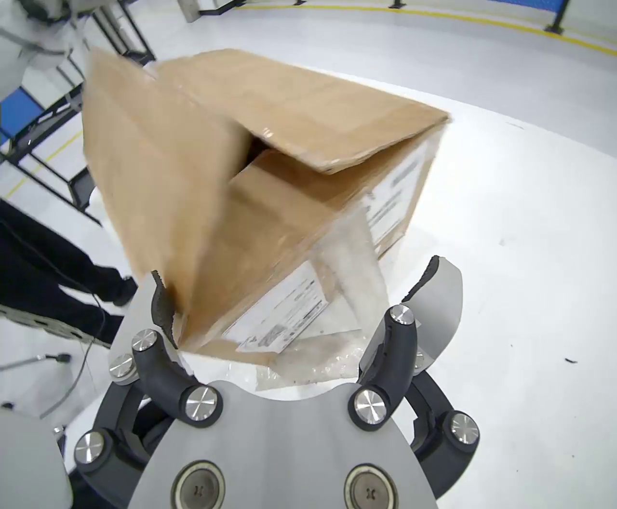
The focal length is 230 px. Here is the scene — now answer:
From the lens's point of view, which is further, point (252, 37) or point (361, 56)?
point (252, 37)

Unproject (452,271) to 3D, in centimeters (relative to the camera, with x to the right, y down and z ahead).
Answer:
(6.1, 0.7, 8.5)

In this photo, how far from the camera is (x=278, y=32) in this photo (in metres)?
2.459

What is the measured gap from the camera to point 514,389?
0.204 meters

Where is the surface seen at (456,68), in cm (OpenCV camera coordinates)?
(115.5, -127.8, 148.9)

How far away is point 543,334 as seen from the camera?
216mm

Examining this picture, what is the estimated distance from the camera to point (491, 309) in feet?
0.784

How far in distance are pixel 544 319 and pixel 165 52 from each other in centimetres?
425.6

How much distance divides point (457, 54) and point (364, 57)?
27.08 inches

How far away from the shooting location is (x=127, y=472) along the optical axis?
62 mm

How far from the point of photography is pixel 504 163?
313 mm

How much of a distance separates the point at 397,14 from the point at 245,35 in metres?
1.672

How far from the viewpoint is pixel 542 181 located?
0.288 m

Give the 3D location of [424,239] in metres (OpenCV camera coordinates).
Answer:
(0.170, -0.016, 0.292)

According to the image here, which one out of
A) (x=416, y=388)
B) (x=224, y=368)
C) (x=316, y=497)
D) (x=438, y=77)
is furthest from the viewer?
(x=438, y=77)

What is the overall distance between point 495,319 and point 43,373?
1.985 metres

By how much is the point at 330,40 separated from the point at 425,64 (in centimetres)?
100.6

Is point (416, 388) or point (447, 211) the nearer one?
point (416, 388)

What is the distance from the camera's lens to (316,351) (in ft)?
0.892

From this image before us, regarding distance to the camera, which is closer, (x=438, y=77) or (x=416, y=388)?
(x=416, y=388)

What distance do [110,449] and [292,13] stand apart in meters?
3.929

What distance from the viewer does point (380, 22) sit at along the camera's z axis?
2.058 metres

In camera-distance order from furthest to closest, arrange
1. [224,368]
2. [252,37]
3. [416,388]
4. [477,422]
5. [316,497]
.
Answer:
[252,37] → [224,368] → [477,422] → [416,388] → [316,497]
